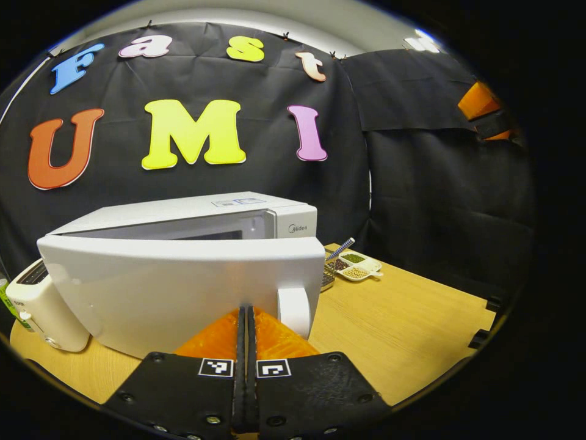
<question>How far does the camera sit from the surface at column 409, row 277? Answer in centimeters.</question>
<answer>Depth: 47.9 centimeters.</answer>
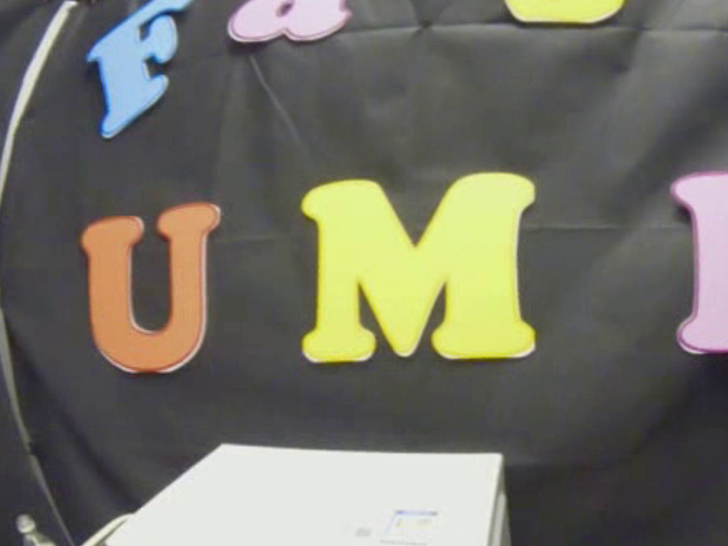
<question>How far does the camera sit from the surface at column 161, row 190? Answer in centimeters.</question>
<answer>Depth: 92.7 centimeters.</answer>
